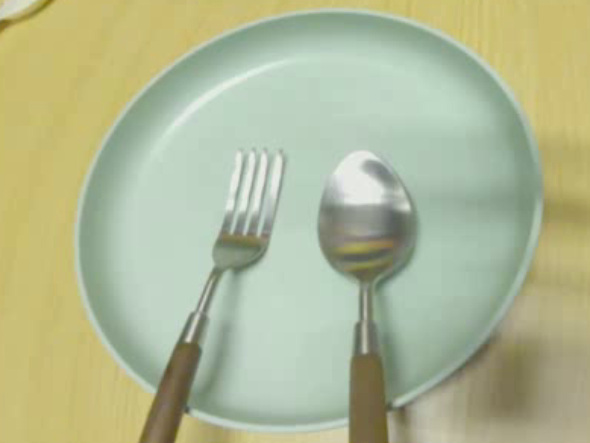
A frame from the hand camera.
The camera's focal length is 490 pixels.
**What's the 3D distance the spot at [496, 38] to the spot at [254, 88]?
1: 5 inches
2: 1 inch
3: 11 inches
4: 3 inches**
1

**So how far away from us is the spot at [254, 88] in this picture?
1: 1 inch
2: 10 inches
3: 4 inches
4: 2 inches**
2

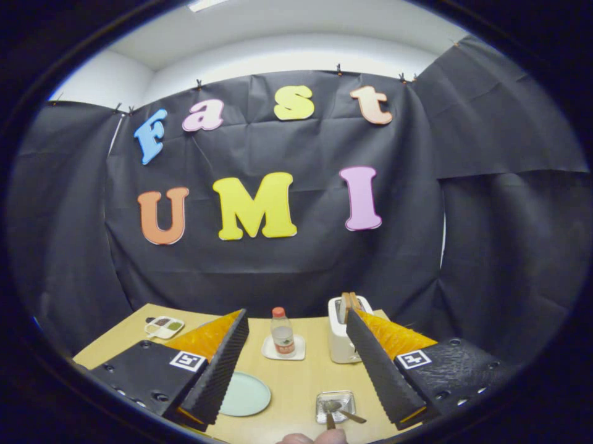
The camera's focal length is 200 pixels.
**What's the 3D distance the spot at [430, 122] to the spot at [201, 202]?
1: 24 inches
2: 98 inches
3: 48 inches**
3

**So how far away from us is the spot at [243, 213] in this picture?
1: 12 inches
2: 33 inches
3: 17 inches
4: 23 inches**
2

